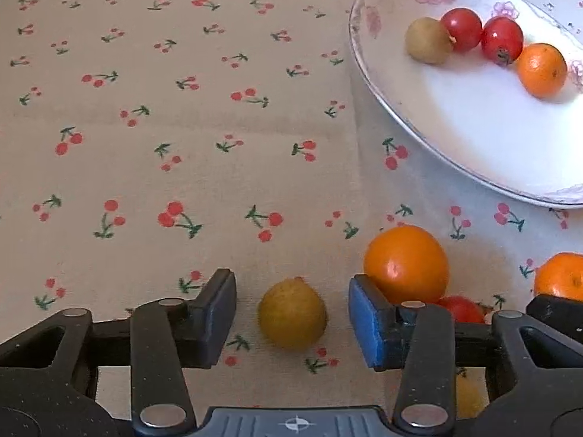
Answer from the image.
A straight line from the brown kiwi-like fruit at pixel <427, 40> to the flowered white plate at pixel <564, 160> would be 10.8 cm long.
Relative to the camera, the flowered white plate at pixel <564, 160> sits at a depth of 22.8 cm.
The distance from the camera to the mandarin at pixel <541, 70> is 23.6 cm.
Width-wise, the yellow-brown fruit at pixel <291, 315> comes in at 2.5 cm.
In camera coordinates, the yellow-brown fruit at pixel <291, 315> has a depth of 15.4 cm.
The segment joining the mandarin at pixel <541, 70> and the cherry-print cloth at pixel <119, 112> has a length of 24.2 cm.
